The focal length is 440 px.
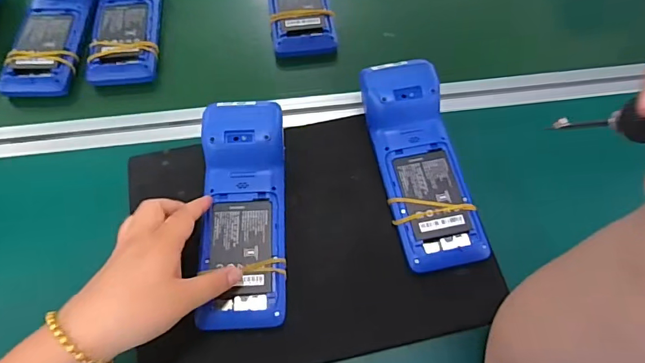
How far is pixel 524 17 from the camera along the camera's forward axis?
632mm

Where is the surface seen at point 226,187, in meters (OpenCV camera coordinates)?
(-0.095, 0.006, 0.436)

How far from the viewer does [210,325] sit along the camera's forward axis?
38.8 centimetres

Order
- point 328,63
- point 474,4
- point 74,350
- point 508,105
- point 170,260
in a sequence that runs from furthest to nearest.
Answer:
point 474,4
point 328,63
point 508,105
point 170,260
point 74,350

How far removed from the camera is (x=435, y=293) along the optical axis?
1.367ft

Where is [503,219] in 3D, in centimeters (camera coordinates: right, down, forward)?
(21.2, 4.5, 51.2)

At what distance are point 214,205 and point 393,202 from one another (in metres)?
0.18

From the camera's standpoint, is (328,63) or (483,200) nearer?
(483,200)

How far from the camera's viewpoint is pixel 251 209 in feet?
1.40

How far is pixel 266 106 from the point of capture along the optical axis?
17.73 inches

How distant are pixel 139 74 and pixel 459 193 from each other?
394mm

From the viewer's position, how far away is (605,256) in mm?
229

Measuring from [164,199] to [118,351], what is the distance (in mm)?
142

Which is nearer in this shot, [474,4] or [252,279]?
[252,279]

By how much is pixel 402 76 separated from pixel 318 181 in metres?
0.14

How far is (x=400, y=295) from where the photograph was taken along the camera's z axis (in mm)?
418

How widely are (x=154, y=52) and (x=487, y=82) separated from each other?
1.342ft

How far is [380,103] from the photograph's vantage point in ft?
1.50

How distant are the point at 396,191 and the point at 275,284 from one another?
0.15 m

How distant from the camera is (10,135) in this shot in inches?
20.46

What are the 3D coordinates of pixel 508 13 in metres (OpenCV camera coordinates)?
(0.276, -0.249, 0.648)

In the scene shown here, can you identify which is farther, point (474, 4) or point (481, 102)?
point (474, 4)

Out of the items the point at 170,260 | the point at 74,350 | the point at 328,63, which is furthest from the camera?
the point at 328,63
